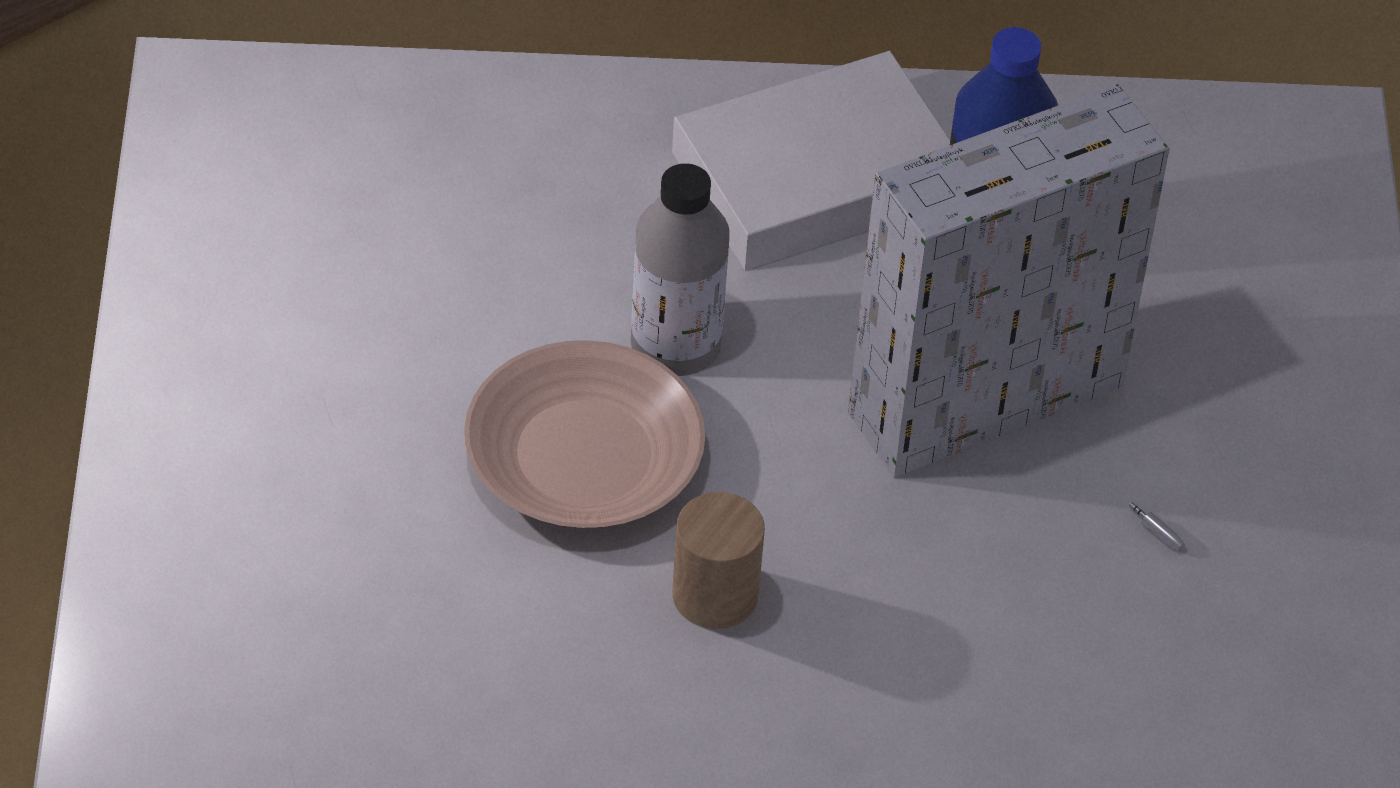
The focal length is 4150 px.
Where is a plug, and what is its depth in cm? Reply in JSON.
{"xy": [1159, 528], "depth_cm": 252.2}
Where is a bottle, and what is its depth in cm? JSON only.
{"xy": [680, 274], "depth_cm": 251.8}
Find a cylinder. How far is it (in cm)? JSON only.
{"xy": [718, 560], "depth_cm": 241.8}
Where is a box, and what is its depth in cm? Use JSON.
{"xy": [1004, 278], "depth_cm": 244.7}
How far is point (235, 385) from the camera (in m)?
2.571
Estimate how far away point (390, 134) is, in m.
2.712
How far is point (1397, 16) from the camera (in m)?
3.824
